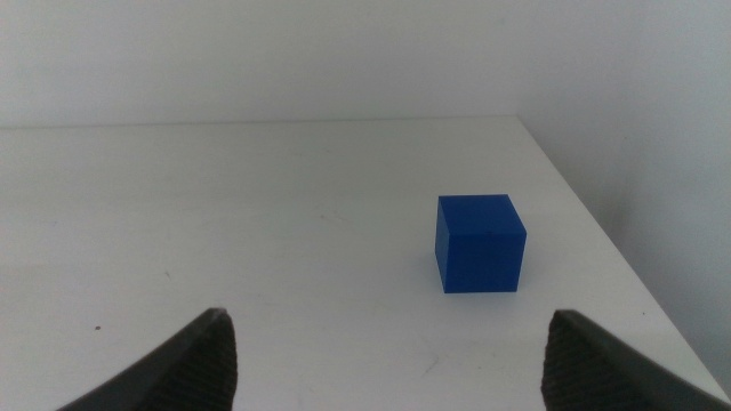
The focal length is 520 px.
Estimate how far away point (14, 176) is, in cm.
51.5
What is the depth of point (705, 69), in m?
0.484
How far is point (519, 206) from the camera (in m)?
0.464
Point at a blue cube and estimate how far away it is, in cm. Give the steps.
Pixel: (480, 242)
Opposite edges: (480, 195), (480, 291)
Apparent size = 291 − 195 = 96 px
Actual size ≈ 6.9 cm
Distance = focal length × actual size / apparent size = 520 × 6.9 / 96 = 37.4 cm
